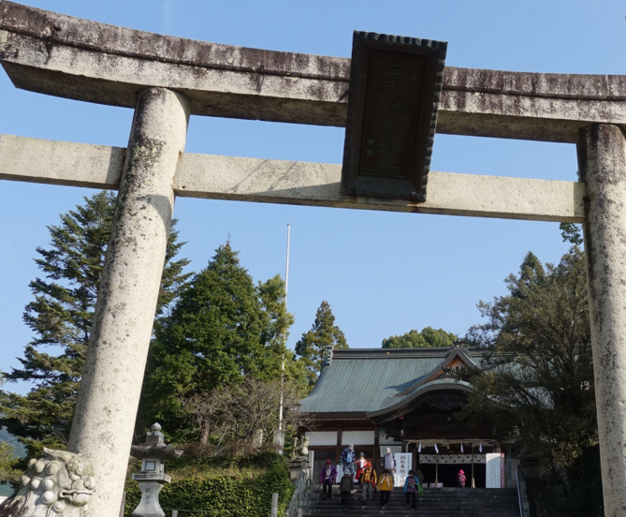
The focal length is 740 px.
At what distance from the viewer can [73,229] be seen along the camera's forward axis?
104ft

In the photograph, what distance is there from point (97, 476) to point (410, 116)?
362cm

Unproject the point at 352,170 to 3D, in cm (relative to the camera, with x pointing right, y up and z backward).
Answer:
(33, 72, -613)

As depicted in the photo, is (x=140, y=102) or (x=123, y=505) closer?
(x=140, y=102)

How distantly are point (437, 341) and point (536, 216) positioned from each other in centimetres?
4971

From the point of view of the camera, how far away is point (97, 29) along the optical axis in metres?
6.29

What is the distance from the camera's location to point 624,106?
6358mm

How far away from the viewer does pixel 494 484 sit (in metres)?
25.4

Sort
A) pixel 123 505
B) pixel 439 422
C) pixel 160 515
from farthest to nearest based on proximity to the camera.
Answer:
pixel 439 422
pixel 123 505
pixel 160 515

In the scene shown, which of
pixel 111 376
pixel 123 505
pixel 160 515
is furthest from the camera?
pixel 123 505

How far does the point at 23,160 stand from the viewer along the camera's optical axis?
611 centimetres

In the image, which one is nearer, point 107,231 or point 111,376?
point 111,376

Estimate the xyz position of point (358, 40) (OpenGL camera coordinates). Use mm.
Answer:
(358, 1664, -5779)

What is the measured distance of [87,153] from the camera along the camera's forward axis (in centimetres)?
622

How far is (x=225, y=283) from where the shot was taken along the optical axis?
3046 centimetres

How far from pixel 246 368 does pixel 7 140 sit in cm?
2388

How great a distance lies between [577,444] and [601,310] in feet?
50.0

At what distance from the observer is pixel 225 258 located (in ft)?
103

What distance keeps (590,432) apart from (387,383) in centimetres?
1419

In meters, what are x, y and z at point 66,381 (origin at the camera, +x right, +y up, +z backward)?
(-9.26, -4.67, -28.53)

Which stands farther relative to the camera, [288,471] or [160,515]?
[288,471]

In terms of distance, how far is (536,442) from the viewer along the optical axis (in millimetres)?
19819

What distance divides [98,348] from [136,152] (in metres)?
1.65
